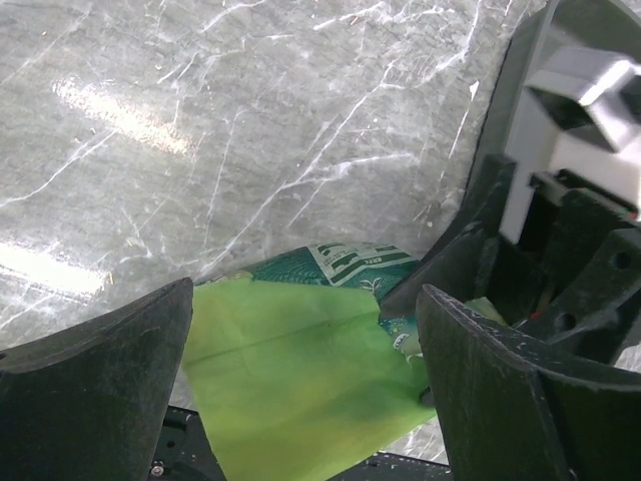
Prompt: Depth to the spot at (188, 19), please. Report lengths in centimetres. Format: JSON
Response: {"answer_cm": 31.8}

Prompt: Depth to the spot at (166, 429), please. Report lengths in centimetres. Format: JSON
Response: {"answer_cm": 33.7}

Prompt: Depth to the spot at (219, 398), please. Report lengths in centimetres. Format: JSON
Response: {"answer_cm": 17.7}

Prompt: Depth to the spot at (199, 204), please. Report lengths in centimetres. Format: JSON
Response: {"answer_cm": 33.7}

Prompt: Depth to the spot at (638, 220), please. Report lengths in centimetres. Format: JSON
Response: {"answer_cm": 16.8}

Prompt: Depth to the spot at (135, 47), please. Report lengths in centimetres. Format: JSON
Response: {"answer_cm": 30.5}

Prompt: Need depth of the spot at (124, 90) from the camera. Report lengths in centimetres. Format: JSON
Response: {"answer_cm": 30.6}

